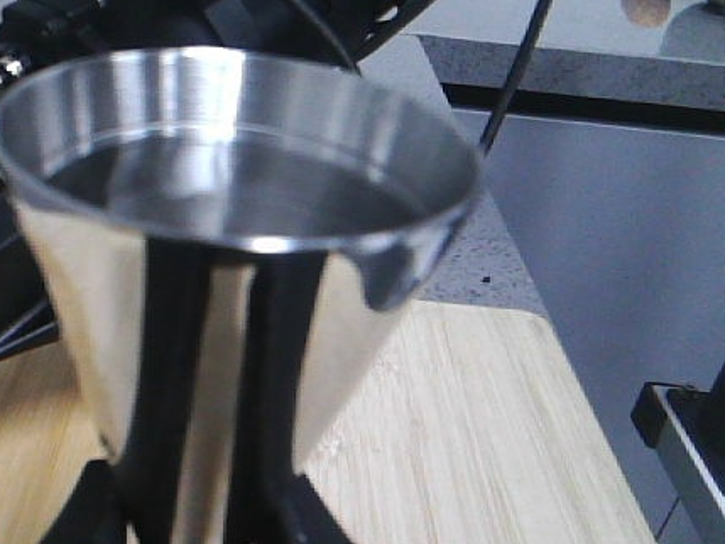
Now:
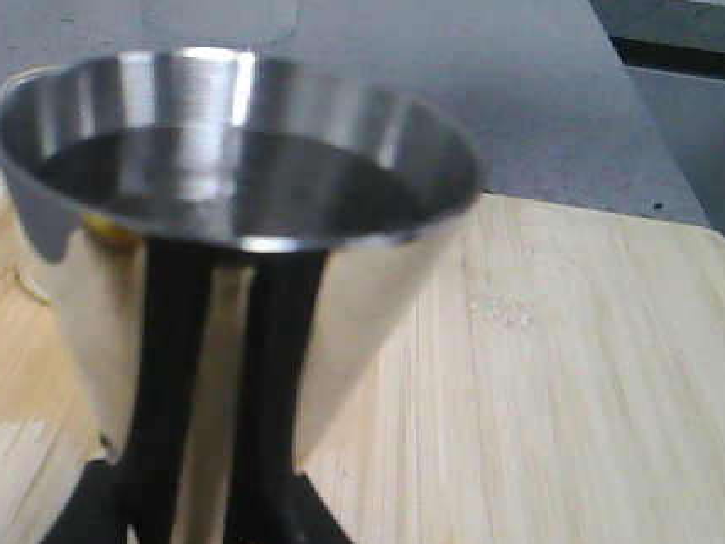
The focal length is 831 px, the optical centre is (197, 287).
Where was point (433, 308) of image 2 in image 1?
hidden
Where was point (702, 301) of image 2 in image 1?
[521, 403]
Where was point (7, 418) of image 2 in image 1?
out of view
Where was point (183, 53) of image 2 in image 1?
moved
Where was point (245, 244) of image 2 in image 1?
moved
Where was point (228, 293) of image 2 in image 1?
moved
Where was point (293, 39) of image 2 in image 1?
hidden
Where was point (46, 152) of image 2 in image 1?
moved
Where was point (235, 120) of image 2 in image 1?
moved
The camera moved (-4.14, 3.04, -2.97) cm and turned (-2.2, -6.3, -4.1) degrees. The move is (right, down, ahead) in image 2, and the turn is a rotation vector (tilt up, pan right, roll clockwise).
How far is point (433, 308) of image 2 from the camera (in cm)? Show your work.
Same point in image 1: hidden, so can't triangulate
Estimated depth ≈ 27.0 cm
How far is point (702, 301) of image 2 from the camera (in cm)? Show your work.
Same point in image 1: (521, 403)
Lens distortion: small
Corrected for the turn = (521, 403) rotated by (2.2, 6.3, 4.1) degrees = (621, 403)
Shift in y = 403 - 301 = 102 px
Pixels from centre = 403 - 287 = 116 px
Depth = (focal length × move down - pixels from centre × move ahead) / shift = (831 × 3.04 - 116 × (-2.97)) / 102 = (2526.24 - (-344.52)) / 102 = 2870.76 / 102 = 28.1 cm
